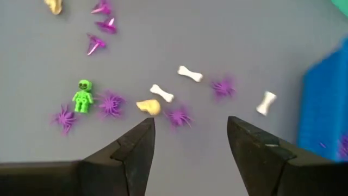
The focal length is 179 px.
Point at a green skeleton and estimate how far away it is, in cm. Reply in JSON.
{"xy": [82, 98], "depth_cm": 18.4}
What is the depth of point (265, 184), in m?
0.069
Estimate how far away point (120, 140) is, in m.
0.073
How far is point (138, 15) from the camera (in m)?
0.203
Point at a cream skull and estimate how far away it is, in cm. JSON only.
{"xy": [148, 106], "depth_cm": 18.1}
